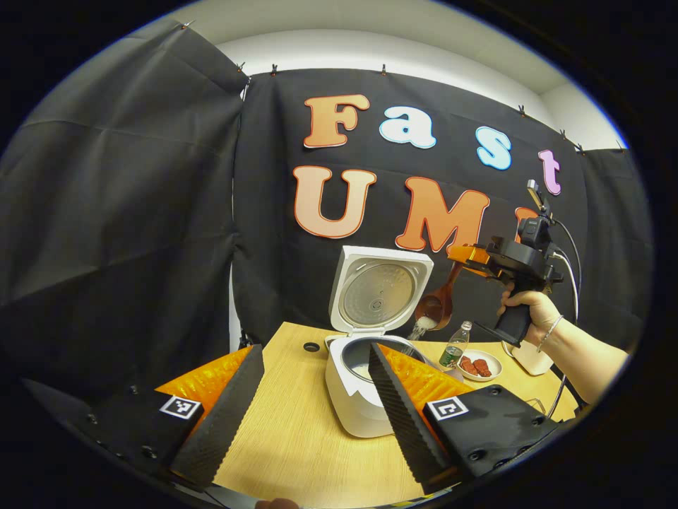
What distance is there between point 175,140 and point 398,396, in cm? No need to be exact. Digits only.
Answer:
85
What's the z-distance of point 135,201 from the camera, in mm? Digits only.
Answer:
407
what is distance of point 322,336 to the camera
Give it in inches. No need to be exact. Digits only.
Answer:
31
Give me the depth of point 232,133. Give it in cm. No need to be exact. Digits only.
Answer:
79
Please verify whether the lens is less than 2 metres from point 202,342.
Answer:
yes
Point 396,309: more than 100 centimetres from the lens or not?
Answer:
no
